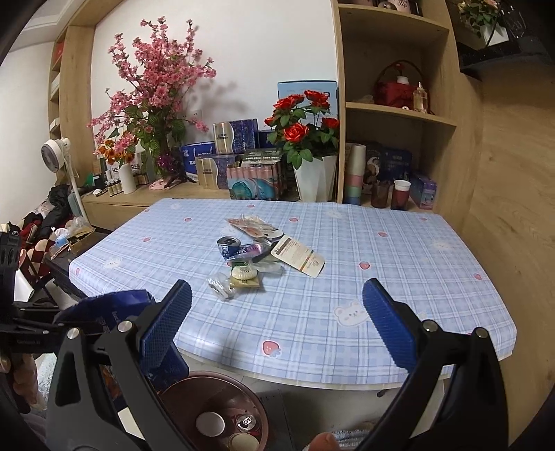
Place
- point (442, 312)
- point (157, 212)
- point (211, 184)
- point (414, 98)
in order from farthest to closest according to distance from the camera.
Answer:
point (211, 184) > point (157, 212) > point (414, 98) > point (442, 312)

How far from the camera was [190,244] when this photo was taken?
545 millimetres

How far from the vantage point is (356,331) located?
0.30m

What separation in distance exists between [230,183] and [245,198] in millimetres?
86

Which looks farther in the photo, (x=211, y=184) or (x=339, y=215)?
(x=211, y=184)

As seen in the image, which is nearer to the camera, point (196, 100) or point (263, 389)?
point (263, 389)

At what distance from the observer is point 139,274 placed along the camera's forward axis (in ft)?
1.41

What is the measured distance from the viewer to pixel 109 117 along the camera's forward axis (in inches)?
30.55

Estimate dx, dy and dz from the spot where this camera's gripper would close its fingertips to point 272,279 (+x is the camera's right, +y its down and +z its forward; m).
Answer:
(-0.012, 0.078, 0.295)

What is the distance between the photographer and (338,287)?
390 millimetres

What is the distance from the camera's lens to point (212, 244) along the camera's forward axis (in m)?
0.54

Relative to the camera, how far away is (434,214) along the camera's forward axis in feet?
2.11

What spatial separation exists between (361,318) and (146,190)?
4.359 ft

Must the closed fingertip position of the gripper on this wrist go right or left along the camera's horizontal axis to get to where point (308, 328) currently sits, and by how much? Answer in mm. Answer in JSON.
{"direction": "right", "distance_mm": 48}

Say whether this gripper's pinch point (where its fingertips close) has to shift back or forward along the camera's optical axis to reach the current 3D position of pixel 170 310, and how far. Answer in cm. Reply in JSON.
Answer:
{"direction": "back", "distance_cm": 4.6}

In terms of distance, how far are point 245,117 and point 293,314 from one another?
3.329 ft

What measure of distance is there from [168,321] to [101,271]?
56.6 centimetres

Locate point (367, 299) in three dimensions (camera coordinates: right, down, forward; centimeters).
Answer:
(4.8, 4.1, 10.3)

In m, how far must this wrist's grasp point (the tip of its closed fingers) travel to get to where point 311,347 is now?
0.22

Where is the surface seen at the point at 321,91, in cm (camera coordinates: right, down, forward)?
(18.9, -57.8, 80.1)

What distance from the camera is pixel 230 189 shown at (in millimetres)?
843

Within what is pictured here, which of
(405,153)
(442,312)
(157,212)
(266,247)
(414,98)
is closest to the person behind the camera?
(442,312)

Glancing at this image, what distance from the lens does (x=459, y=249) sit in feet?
1.46

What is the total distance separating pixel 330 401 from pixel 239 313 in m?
0.53

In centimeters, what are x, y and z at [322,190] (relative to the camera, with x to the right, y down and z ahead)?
(16.4, -11.6, 76.9)

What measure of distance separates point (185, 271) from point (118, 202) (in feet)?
3.35

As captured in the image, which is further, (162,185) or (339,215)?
(162,185)
